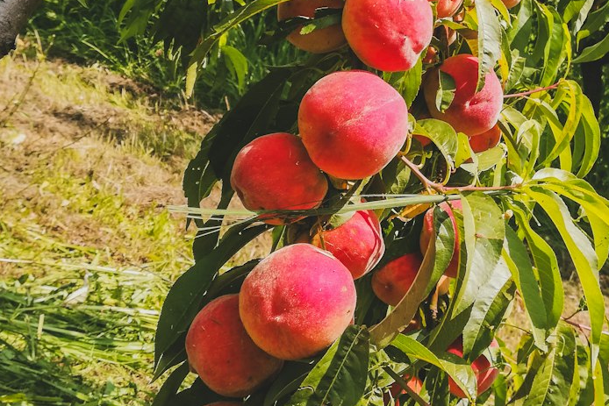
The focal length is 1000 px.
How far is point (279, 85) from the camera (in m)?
0.693
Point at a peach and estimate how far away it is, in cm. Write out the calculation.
Location: (297, 302)
Edge pixels: (250, 335), (346, 267)
Span in pixels = sqrt((346 - 250)**2 + (335 - 267)**2) = 118 px
True span ~ 6.6 cm
Depth = focal length * true span / span in pixels = 1000 * 6.6 / 118 = 55.9 cm
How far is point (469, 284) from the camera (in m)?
0.596
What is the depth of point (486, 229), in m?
0.601
